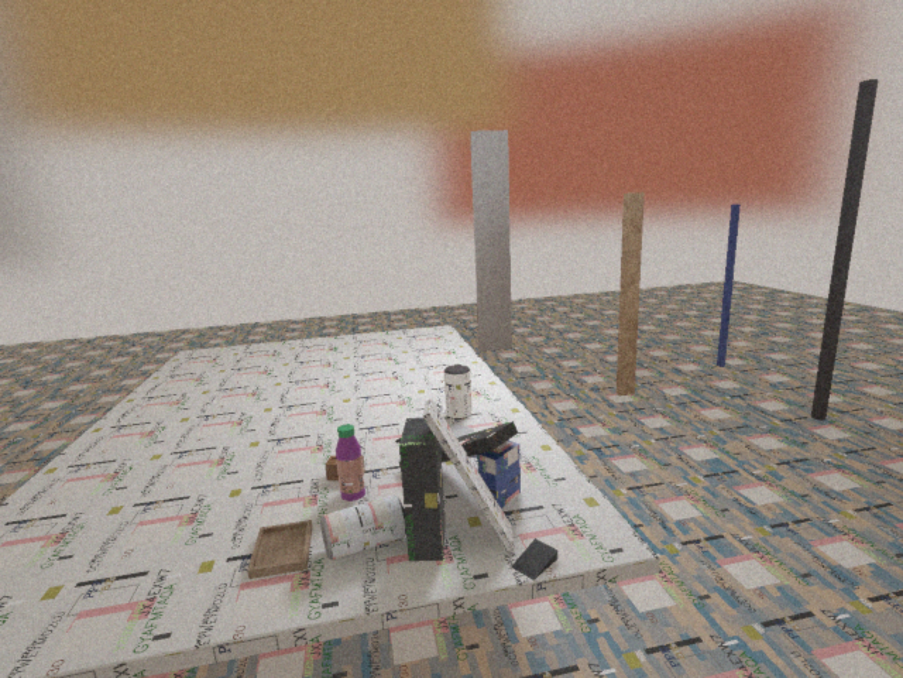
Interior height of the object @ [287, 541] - 0.9 cm
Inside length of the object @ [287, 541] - 9.2 cm
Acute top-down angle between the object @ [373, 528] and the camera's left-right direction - 25°
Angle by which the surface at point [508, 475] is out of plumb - 0°
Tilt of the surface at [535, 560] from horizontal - 15°
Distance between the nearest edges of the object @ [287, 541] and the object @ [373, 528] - 2.2 cm
